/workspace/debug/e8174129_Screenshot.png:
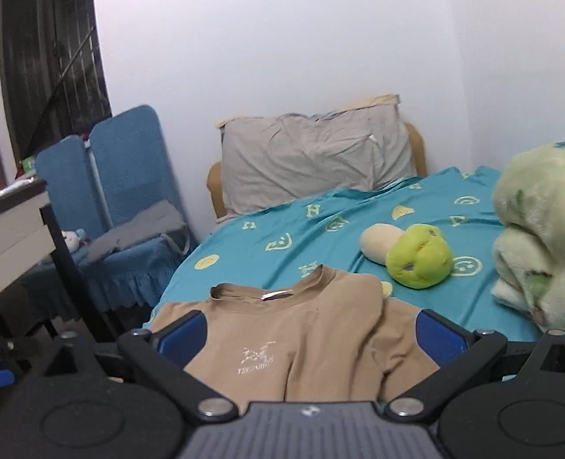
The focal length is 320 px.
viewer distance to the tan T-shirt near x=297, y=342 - 16.6 inches
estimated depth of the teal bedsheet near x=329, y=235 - 31.1 inches
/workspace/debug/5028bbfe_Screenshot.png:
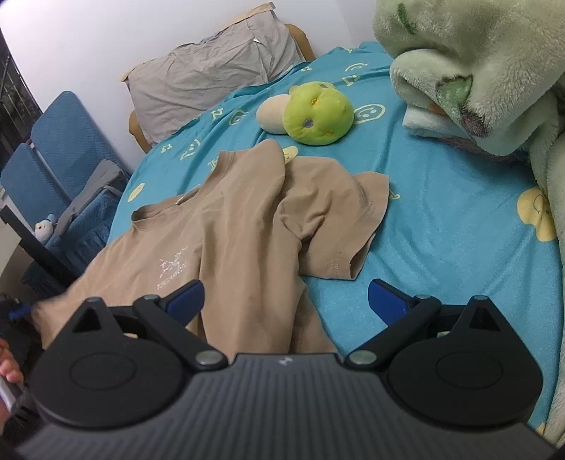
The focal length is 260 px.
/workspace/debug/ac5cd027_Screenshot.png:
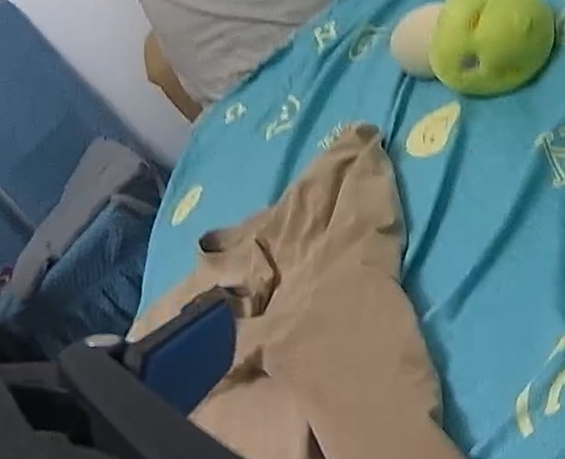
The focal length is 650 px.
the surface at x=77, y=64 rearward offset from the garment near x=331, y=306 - 38.7 inches
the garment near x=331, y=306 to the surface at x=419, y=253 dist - 3.2 inches
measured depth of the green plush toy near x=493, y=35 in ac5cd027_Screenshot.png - 21.7 inches
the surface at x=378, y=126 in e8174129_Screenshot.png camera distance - 41.2 inches
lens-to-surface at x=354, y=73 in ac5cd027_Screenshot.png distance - 32.9 inches
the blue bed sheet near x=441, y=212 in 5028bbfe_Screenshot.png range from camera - 9.5 inches
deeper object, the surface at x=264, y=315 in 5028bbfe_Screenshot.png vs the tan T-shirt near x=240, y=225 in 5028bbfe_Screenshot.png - the tan T-shirt near x=240, y=225 in 5028bbfe_Screenshot.png
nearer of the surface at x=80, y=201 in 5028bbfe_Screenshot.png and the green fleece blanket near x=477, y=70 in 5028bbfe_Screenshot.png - the green fleece blanket near x=477, y=70 in 5028bbfe_Screenshot.png
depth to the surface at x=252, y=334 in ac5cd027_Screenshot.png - 20.4 inches
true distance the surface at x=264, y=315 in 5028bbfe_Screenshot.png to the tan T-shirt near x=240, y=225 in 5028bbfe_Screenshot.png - 4.3 inches
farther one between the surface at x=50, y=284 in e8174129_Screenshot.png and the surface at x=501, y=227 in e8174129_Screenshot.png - the surface at x=50, y=284 in e8174129_Screenshot.png
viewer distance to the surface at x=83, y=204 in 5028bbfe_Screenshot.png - 31.5 inches
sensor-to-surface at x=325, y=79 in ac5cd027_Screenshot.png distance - 33.3 inches
